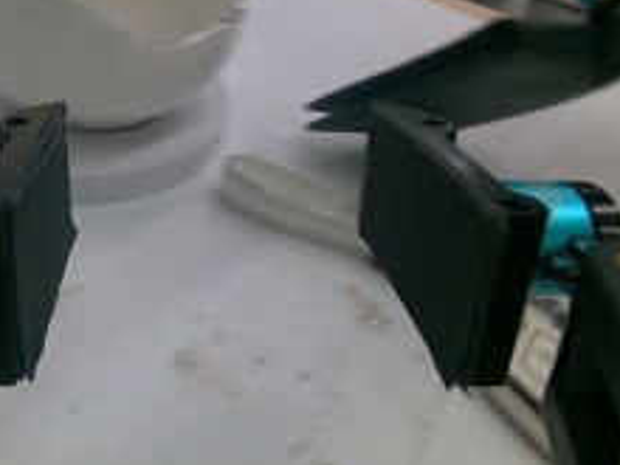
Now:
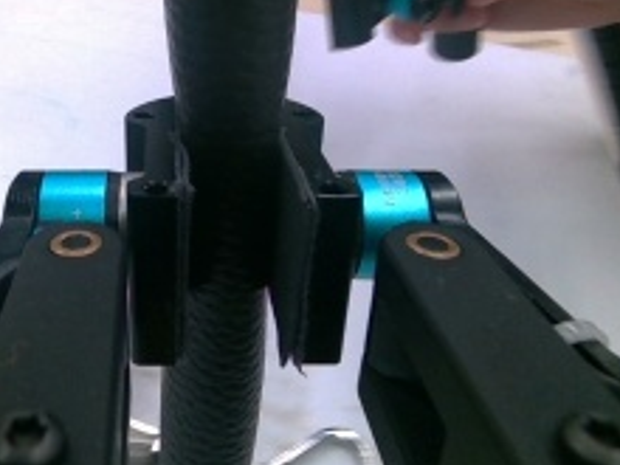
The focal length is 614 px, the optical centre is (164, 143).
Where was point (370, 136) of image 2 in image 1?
[590, 134]
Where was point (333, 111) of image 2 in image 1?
hidden
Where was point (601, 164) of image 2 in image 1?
out of view
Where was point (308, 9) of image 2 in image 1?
hidden
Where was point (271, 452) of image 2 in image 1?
hidden
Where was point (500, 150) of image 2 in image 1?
out of view
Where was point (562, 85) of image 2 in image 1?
out of view
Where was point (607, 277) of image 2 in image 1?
out of view
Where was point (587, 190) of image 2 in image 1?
out of view
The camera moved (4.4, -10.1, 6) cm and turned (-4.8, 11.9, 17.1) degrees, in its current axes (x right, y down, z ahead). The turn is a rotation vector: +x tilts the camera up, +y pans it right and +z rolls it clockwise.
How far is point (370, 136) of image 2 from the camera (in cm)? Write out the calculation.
Same point in image 1: (590, 134)
Lens distortion: small
With the camera's turn undone = (590, 134) rotated by (4.8, -11.9, -17.1) degrees = (402, -9)
Parallax in y = -9 - 136 = -145 px
Pixels from centre = -9 - 143 = -152 px
Depth = (focal length * move down - pixels from centre * move ahead) / parallax = (614 * (-10.1) - (-152) * 6) / (-145) = (-6201.4 - (-912)) / (-145) = -5289.4 / (-145) = 36.5 cm
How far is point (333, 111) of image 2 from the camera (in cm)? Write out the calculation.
Same point in image 1: hidden, so can't triangulate
Estimated depth ≈ 38.5 cm
